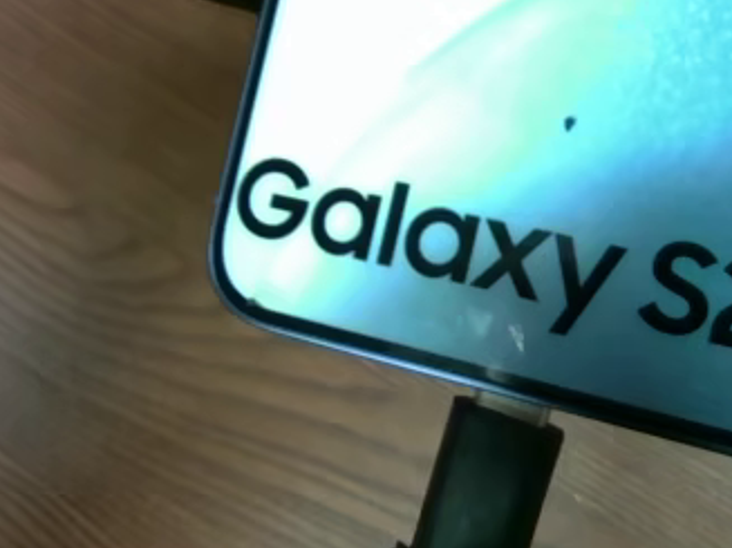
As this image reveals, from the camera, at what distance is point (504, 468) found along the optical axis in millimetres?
73

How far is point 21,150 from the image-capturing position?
0.382 m

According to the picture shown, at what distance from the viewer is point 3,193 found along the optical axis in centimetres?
38.2

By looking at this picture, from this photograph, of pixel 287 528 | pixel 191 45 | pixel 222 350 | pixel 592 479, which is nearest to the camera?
pixel 592 479

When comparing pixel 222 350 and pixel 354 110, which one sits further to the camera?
pixel 222 350

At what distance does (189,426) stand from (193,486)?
0.026 metres

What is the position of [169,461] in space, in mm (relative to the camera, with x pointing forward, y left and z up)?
(325, 84, -82)

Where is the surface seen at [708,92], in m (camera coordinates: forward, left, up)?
(0.065, -0.032, 0.017)

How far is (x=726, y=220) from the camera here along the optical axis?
0.206ft

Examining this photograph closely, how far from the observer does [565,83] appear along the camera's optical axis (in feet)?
0.228

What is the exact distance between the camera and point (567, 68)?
6.9cm

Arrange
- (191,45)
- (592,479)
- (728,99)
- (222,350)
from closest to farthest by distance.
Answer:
(728,99) < (592,479) < (222,350) < (191,45)

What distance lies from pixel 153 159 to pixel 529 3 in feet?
0.993

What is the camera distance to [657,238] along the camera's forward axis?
0.065m

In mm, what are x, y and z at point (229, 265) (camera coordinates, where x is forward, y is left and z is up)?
(82, 14, 1)

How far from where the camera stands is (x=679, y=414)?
2.47 inches

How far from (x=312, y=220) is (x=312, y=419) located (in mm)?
235

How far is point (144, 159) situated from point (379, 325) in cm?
30.2

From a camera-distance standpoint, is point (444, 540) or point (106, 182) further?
point (106, 182)

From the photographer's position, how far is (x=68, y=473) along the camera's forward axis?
344 millimetres

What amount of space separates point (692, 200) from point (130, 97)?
1.103ft

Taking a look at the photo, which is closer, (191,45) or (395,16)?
(395,16)
